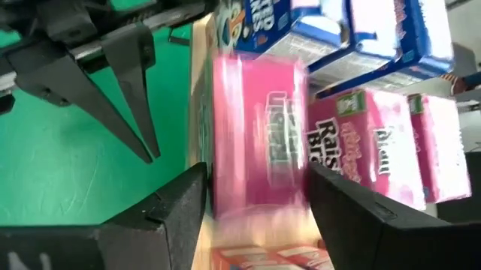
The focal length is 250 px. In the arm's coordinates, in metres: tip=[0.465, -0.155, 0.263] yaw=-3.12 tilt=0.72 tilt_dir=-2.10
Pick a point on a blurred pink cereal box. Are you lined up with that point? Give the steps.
Blurred pink cereal box: at (258, 142)
Going straight down, the gripper lands at: (262, 175)
Offset right in the picture ~ -0.008 m
Offset up in the picture ~ 0.012 m
Picture right, in the arm's axes = (cos(yaw), sin(yaw)) = (cos(-3.12), sin(-3.12)) = (-1.000, -0.022)
Picture up, in the arm's axes = (-sin(yaw), cos(yaw)) = (0.022, -1.000)
Move = offset right * picture right + offset up * picture up = -0.008 * (-1.000, -0.022) + 0.012 * (0.022, -1.000) = (0.008, -0.012) m
New position = tip + move = (0.465, -0.155) + (0.008, -0.012) = (0.473, -0.167) m
Length of the move = sqrt(0.008**2 + (-0.012)**2) = 0.014 m
Lined up (within 0.02 m)? 0.014 < 0.02, so yes
